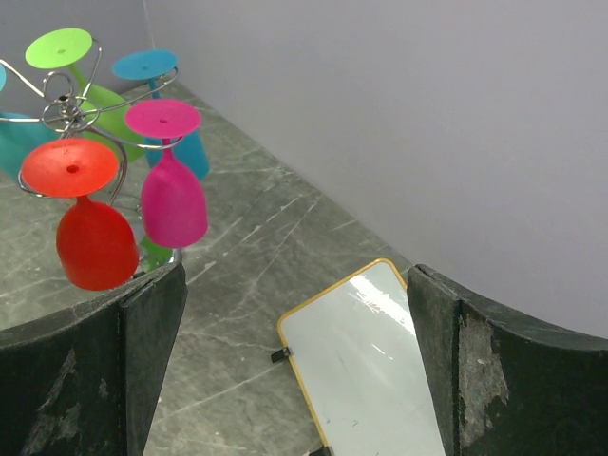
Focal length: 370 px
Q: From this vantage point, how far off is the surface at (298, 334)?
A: 58.0cm
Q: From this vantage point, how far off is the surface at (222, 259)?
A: 68.3cm
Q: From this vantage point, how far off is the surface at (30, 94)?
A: 77.3cm
